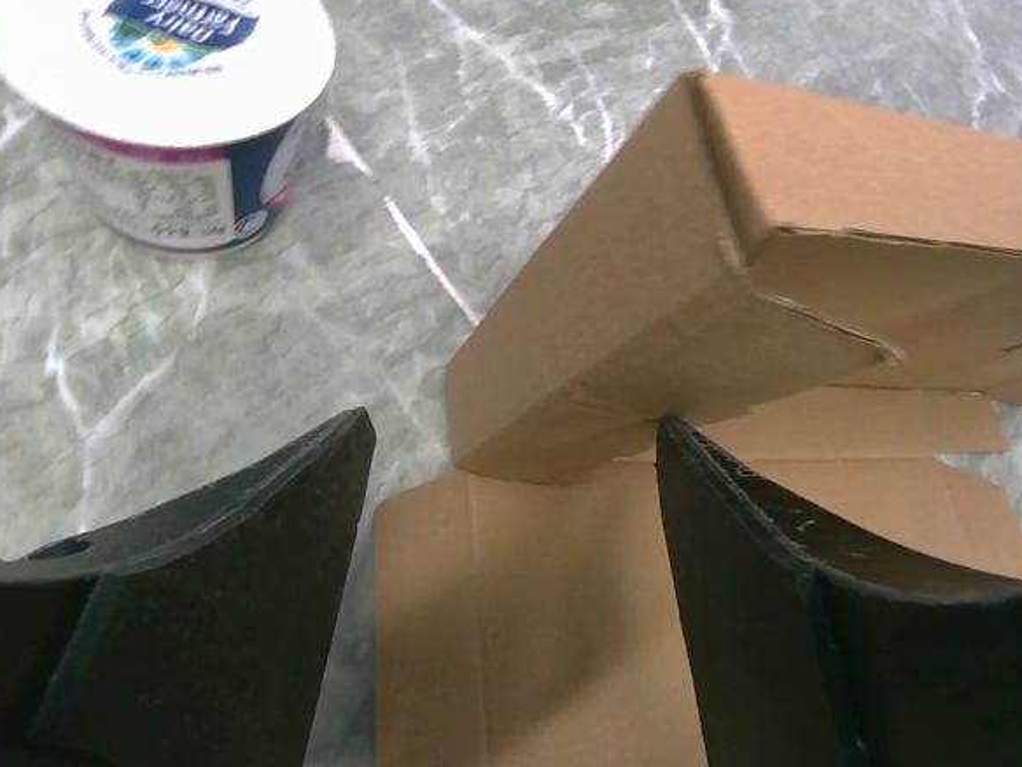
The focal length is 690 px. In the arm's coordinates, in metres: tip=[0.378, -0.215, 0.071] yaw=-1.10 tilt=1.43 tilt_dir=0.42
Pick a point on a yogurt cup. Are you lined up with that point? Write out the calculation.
Yogurt cup: at (174, 53)
Where the gripper would land if lowered vertically: (511, 432)
Gap right in the picture ≈ -0.087 m
Gap up in the picture ≈ 0.076 m
Picture right, in the arm's axes = (cos(yaw), sin(yaw)) = (cos(-1.10), sin(-1.10)) = (0.454, -0.891)
Picture up, in the arm's axes = (-sin(yaw), cos(yaw)) = (0.891, 0.454)
Move = gap right * picture right + gap up * picture up = -0.087 * (0.454, -0.891) + 0.076 * (0.891, 0.454) = (0.028, 0.112) m
Target = tip + move = (0.378, -0.215) + (0.028, 0.112) = (0.406, -0.103) m
Distance to move = sqrt(0.028^2 + 0.112^2) = 0.115 m
Lined up (within 0.02 m)? 0.115 >= 0.02, so no
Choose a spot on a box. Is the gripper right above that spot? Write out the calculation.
Box: at (795, 272)
Where the gripper would land if lowered vertically: (511, 432)
Gap right in the picture ≈ 0.020 m
Gap up in the picture ≈ -0.003 m
Picture right, in the arm's axes = (cos(yaw), sin(yaw)) = (cos(-1.10), sin(-1.10)) = (0.454, -0.891)
Picture up, in the arm's axes = (-sin(yaw), cos(yaw)) = (0.891, 0.454)
Move = gap right * picture right + gap up * picture up = 0.020 * (0.454, -0.891) + (-0.003) * (0.891, 0.454) = (0.006, -0.019) m
Target = tip + move = (0.378, -0.215) + (0.006, -0.019) = (0.384, -0.234) m
Distance to move = sqrt(0.006^2 + (-0.019)^2) = 0.01992 m
Lined up (within 0.02 m)? 0.01992 < 0.02, so yes
